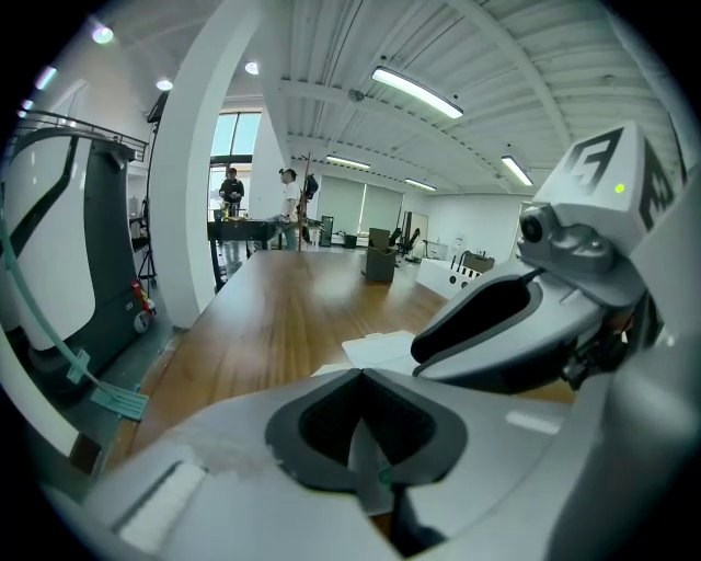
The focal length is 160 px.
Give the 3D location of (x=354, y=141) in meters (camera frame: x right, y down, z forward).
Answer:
(-0.026, -3.222, 3.034)

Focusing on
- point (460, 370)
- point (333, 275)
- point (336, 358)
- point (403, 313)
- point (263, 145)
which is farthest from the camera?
point (263, 145)

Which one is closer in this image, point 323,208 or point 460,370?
point 460,370

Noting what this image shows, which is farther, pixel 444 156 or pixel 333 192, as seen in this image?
pixel 333 192

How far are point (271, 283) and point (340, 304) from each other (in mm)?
191

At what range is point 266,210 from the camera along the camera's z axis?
4819mm

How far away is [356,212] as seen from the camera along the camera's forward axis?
513.7cm

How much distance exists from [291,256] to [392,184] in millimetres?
5564

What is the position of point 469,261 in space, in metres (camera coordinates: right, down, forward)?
(3.162, -0.663, 4.053)

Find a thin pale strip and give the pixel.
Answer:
(367,466)

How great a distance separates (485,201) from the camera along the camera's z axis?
3.685m

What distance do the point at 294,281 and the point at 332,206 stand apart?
17.082 ft

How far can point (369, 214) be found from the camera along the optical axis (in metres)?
5.218

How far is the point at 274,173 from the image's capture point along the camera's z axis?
4433 mm

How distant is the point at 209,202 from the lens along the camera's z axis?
4.353 meters

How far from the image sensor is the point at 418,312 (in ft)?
1.169

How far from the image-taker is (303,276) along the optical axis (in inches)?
18.52

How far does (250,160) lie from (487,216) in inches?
301.65
